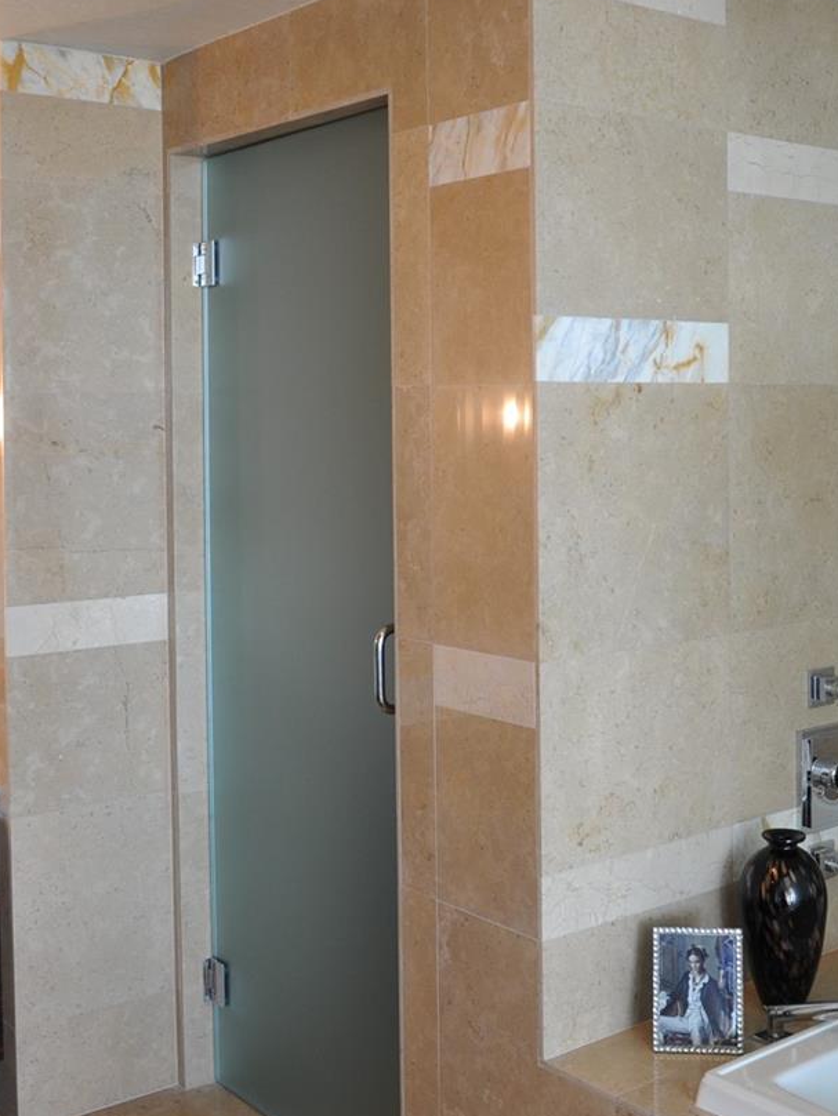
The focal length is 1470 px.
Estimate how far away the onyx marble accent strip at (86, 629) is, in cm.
323.3
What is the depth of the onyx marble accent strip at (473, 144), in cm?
250.2
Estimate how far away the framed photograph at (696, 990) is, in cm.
244.1
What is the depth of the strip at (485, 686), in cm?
247.3
